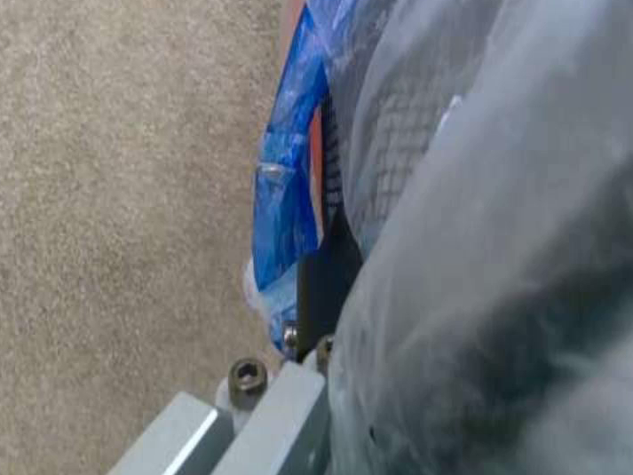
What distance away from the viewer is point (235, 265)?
1.004 feet

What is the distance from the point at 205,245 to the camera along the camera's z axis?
0.30 meters

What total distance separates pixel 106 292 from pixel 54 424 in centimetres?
6.7

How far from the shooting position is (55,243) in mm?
262

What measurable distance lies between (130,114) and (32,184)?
0.216 ft

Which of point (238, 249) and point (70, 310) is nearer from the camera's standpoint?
point (70, 310)

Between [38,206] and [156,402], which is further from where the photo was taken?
[156,402]

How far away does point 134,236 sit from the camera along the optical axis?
0.920 feet

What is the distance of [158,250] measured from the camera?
286 millimetres

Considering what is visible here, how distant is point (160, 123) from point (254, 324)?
12.2 centimetres

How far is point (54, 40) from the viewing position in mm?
265

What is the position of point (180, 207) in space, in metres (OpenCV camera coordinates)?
(-0.092, -0.015, 0.292)

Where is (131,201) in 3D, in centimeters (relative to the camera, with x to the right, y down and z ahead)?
(-12.0, -1.8, 28.0)

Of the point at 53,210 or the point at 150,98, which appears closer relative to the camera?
the point at 53,210

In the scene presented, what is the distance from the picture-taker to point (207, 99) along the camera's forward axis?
30.1 centimetres

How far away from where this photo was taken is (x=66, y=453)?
0.26m

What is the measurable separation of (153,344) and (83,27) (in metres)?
0.16
